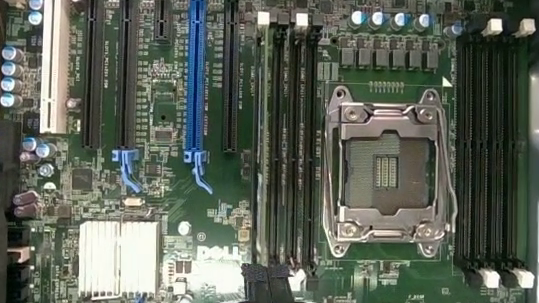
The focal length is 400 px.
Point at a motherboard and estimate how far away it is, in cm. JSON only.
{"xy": [295, 95], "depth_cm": 23.8}
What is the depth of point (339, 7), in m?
0.242
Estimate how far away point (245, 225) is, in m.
0.237
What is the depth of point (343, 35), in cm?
24.1
